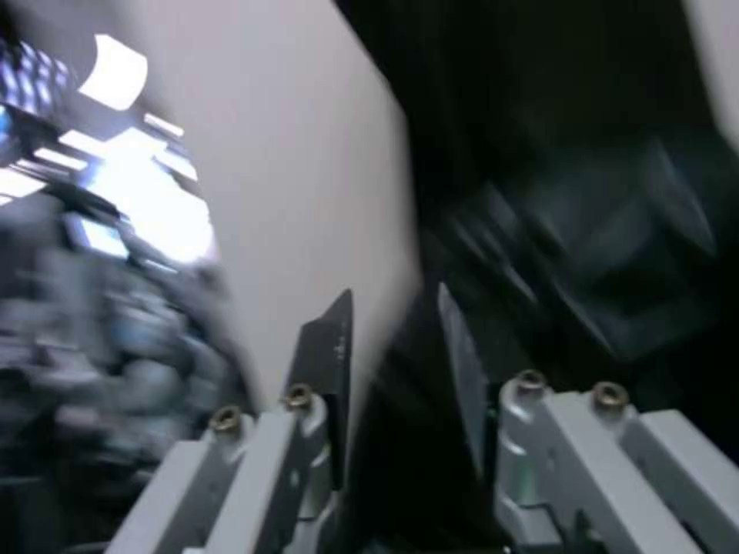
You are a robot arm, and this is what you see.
How much farther than pixel 348,191 is pixel 229,193 from the camera?
11.4 cm
Estimate how far pixel 229,193 lies from pixel 348,191 in the physical scene.
24.1 cm
Compute the norm of the vector from pixel 322,150 to pixel 154,65.
36.0 cm
Camera-to-pixel 204,102 range?
62.1 cm
Quick check: how far is pixel 204,102 from pixel 320,296?
30.9 cm
Pick the nearer of pixel 322,150 and pixel 320,296.
pixel 322,150
